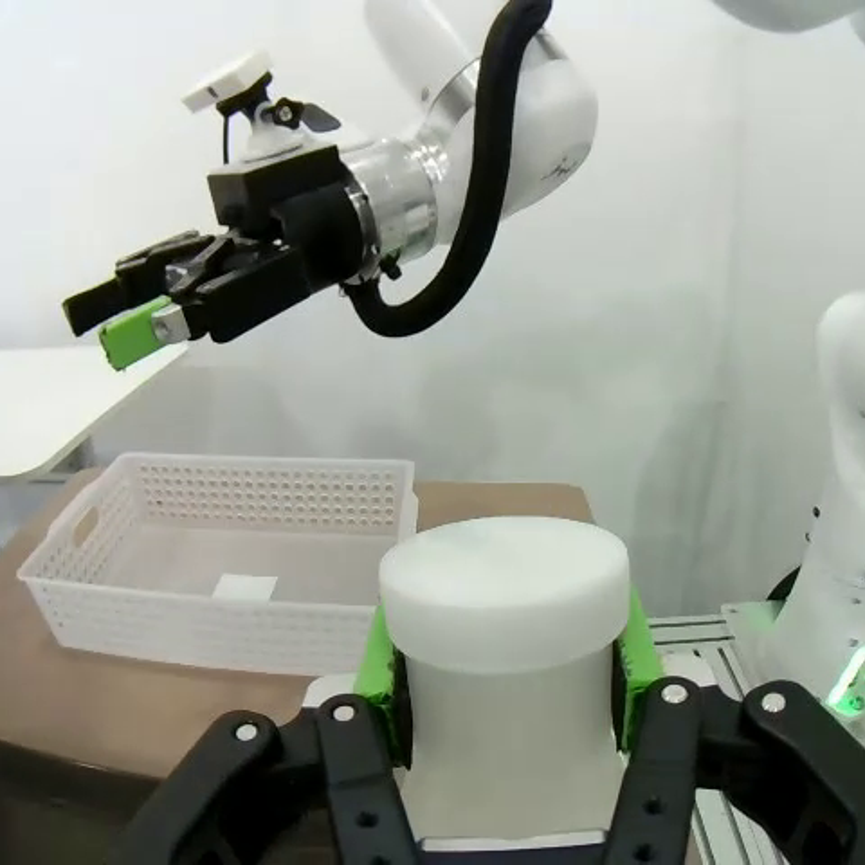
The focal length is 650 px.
Operator: Identify the direction, left or right, in which the basket at [227, 563] must move to be horizontally centred in the picture.
Robot: right
Operator: Does the cap at [501, 593] have a width larger than 2 cm? True or false?
Robot: true
Operator: Depth relative to the camera, the basket at [227, 563] vs the cap at [501, 593]: closer or farther?
Robot: farther
Operator: relative to the basket at [227, 563], is the cap at [501, 593] left or right in the picture?
Robot: right
